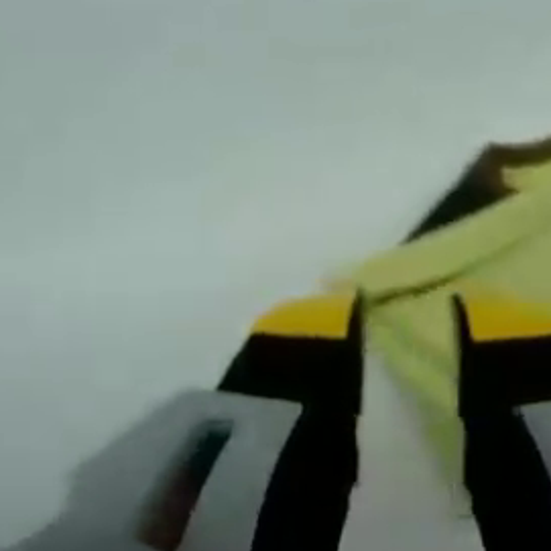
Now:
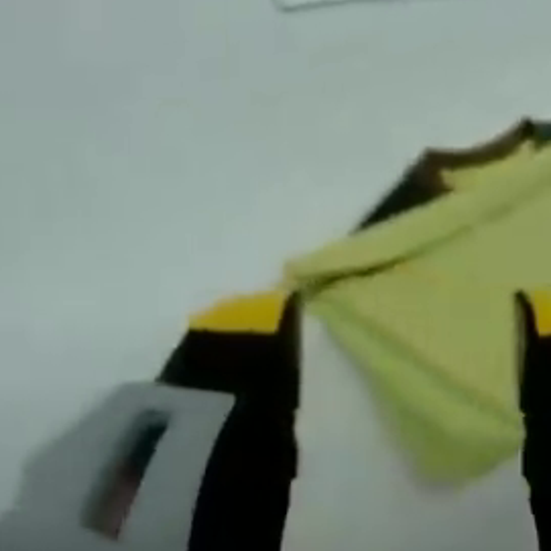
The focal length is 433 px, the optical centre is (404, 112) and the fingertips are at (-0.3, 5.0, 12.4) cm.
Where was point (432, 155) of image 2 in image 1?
[493, 150]
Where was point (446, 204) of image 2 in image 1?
[510, 207]
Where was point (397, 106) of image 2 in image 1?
[451, 89]
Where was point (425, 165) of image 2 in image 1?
[488, 161]
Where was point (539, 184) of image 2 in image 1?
out of view
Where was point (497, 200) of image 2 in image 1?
out of view
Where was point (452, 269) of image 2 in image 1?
[514, 282]
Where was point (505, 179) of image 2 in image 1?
out of view
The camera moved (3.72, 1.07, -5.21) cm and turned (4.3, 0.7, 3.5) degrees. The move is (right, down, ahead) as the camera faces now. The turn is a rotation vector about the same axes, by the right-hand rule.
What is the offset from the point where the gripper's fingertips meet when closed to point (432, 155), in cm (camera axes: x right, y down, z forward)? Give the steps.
Same point in image 1: (493, 150)
Lens distortion: small
Without the rotation = (493, 150) rotated by (-4.3, -0.7, -3.5) degrees = (491, 177)
Disparity in x = 491 - 432 = 59 px
Pixels from centre = 491 - 404 = 87 px
Depth = (focal length * move right - pixels from centre * move ahead) / disparity = (433 * 3.72 - 87 * (-5.21)) / 59 = (1610.76 - (-453.27)) / 59 = 2064.03 / 59 = 35.0 cm
Right of the camera = (x - centre x) * depth / focal length = (432 - 404) * 35.0 / 433 = 2.3 cm
Down from the camera = (y - centre y) * depth / focal length = (155 - 112) * 35.0 / 433 = 3.5 cm
From the fingertips = (right, down, depth) - fingertips = (2.3, 3.5, 35.0) - (-0.3, 5.0, 12.4) = (2.6, -1.5, 22.6) cm
Between the fingers? no
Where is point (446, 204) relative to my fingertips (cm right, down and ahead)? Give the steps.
Same point in image 1: (510, 207)
Lens distortion: small
Without the rotation = (510, 207) rotated by (-4.3, -0.7, -3.5) degrees = (513, 235)
Disparity in x = 513 - 446 = 67 px
Pixels from centre = 513 - 404 = 109 px
Depth = (focal length * move right - pixels from centre * move ahead) / disparity = (433 * 3.72 - 109 * (-5.21)) / 67 = (1610.76 - (-567.89)) / 67 = 2178.65 / 67 = 32.5 cm
Right of the camera ≈ 3.2 cm
Down from the camera ≈ 7.1 cm
From the fingertips = (right, down, depth) - fingertips = (3.2, 7.1, 32.5) - (-0.3, 5.0, 12.4) = (3.5, 2.1, 20.1) cm
Between the fingers? no
